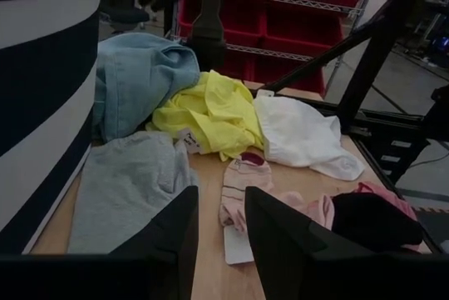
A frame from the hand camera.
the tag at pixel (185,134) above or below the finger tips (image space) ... above
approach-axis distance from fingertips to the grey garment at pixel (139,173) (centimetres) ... 25.3
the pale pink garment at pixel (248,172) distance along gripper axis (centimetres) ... 30.4
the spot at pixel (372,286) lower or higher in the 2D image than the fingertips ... lower
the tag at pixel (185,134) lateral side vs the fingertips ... left
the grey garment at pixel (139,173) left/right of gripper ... left
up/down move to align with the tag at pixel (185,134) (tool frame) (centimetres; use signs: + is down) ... 7.0
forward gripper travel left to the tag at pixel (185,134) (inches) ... 13.2
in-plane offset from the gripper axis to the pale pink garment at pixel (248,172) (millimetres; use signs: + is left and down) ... [-68, 123]
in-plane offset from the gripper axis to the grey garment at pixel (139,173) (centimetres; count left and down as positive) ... [9.6, 10.3]
